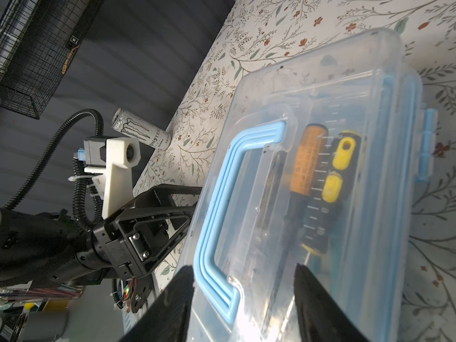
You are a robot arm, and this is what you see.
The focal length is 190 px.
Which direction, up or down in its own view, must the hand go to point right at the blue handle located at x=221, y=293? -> Down, in its own frame.
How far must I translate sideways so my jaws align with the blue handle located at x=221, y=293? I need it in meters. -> My estimate is 0.016 metres to the left.
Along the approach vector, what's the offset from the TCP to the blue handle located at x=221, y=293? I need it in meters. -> 0.026 metres along the approach axis.
